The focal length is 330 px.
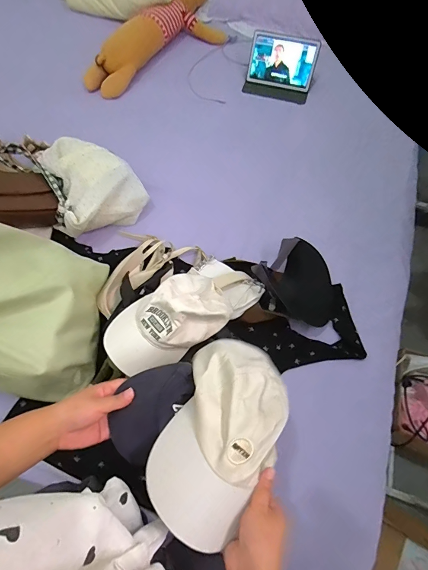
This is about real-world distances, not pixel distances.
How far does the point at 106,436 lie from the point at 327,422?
1.663 ft

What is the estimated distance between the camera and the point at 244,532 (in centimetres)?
38.0

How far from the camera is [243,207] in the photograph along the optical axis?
1.047 meters

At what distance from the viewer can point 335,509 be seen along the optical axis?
2.280 ft

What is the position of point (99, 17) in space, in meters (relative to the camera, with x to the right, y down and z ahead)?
(-0.480, -1.122, 1.388)

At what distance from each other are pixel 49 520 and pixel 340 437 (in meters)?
0.646

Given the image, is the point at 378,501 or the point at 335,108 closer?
the point at 378,501

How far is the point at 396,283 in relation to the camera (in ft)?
2.906

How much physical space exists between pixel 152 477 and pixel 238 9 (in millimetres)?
1714

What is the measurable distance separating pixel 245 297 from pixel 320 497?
458mm

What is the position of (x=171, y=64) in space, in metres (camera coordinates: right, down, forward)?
(-0.160, -0.839, 1.261)

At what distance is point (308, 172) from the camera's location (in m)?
1.116

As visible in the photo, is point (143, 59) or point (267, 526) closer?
point (267, 526)

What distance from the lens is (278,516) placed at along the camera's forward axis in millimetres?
395

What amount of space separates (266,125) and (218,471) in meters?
1.148

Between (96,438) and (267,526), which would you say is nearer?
(267,526)

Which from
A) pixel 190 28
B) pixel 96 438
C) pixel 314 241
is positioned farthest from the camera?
pixel 190 28

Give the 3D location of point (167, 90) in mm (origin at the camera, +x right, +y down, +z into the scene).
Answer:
(-170, -716, 1221)

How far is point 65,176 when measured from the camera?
92.0 cm

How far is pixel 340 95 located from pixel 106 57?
846 millimetres

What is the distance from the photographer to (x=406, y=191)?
1021 mm

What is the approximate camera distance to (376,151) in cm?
110.2

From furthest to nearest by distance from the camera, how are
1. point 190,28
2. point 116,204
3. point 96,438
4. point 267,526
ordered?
point 190,28
point 116,204
point 96,438
point 267,526
